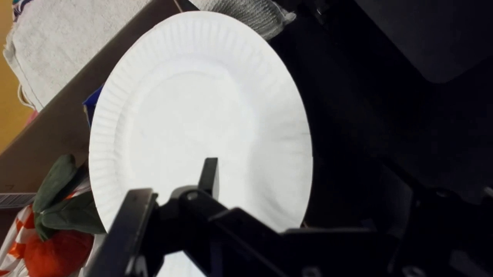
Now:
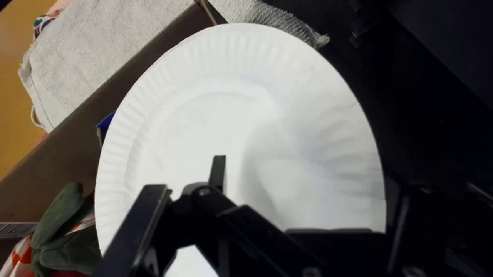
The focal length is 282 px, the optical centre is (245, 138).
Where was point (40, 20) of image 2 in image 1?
[18, 0]
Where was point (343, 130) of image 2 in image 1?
[281, 99]
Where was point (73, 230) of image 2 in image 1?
[69, 196]
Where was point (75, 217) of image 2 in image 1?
[70, 184]
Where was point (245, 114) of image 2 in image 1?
[210, 88]
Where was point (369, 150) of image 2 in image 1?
[300, 114]
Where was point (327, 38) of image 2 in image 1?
[294, 15]
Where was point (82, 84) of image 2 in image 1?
[66, 64]
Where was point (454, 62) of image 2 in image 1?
[402, 37]
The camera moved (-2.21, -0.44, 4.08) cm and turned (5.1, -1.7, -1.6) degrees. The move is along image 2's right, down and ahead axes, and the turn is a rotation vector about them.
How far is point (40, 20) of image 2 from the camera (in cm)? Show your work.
In image 1: (18, 0)
Lens distortion: small
Corrected for the turn = (18, 0) rotated by (-5.1, 1.7, 1.6) degrees = (43, 27)
Shift in y = 27 − 20 = 7 px, too small to triangulate
Depth ≈ 64.7 cm
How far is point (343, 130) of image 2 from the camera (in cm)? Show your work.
In image 1: (281, 99)
Lens distortion: small
Corrected for the turn = (281, 99) rotated by (-5.1, 1.7, 1.6) degrees = (290, 125)
Shift in x = 290 − 343 = -53 px
Pixels from centre = 290 − 245 = 45 px
Depth = (focal length × move right − pixels from centre × move ahead) / shift = (282 × (-2.21) − 45 × 4.08) / (-53) = (-623.22 − 183.6) / (-53) = -806.82 / (-53) = 15.2 cm
